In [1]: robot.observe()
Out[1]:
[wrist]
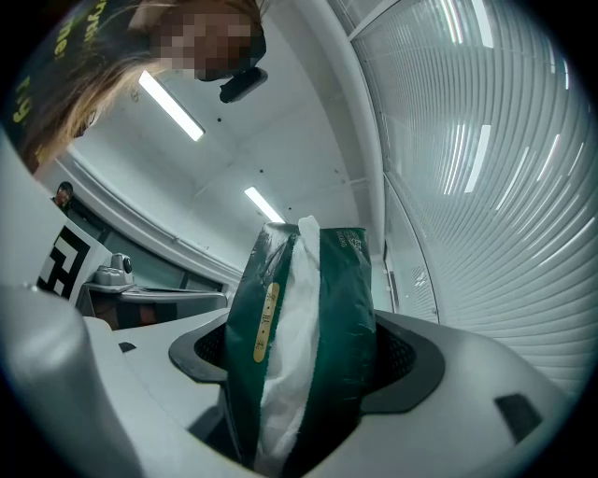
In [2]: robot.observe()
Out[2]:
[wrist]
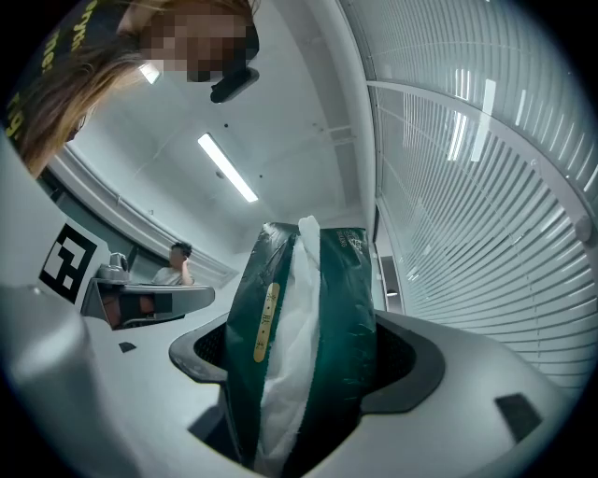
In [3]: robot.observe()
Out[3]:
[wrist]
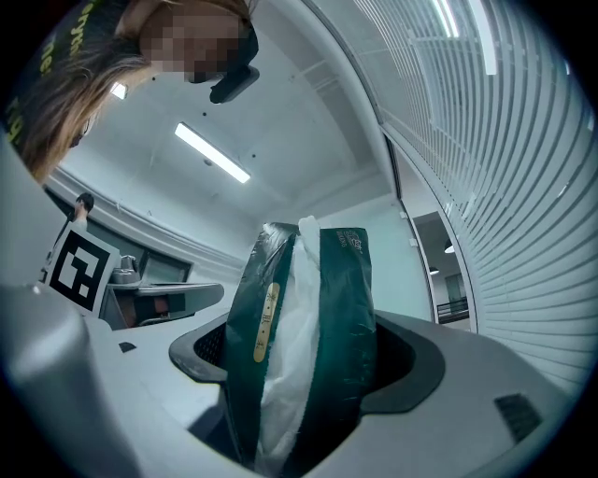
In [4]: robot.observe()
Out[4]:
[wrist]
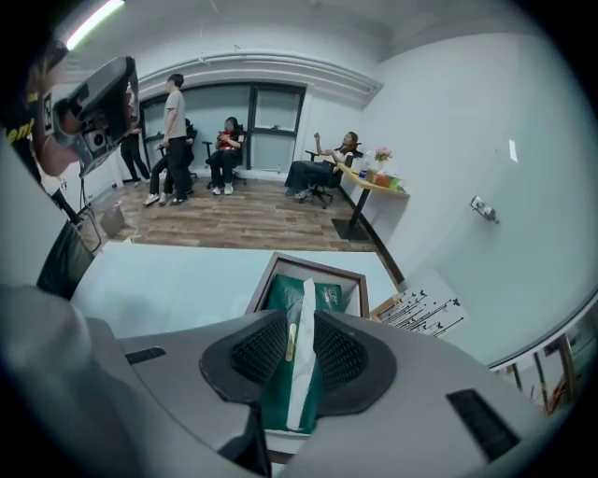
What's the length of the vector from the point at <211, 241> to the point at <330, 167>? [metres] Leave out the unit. 1.80
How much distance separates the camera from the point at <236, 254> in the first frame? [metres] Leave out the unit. 3.06
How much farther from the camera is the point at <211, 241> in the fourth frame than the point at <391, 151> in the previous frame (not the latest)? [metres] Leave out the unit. 0.29
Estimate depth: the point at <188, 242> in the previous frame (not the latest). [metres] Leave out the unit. 1.89
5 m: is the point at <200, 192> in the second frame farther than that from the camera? no
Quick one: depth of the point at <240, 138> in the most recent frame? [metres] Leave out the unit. 1.86
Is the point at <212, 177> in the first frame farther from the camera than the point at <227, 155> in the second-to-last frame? yes
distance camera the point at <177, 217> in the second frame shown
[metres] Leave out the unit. 2.02
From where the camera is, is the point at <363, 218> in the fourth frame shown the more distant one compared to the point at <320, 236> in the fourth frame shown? yes
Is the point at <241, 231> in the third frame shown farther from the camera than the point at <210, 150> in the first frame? yes
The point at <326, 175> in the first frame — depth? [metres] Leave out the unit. 2.35
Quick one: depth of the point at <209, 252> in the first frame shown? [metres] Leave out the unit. 2.19
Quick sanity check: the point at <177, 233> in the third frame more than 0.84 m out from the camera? yes
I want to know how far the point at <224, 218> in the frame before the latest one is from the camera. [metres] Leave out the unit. 2.80
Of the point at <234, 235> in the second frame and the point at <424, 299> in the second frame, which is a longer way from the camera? point at <234, 235> in the second frame
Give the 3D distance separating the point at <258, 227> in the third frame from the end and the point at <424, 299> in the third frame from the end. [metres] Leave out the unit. 3.38
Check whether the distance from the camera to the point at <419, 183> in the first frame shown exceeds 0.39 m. yes
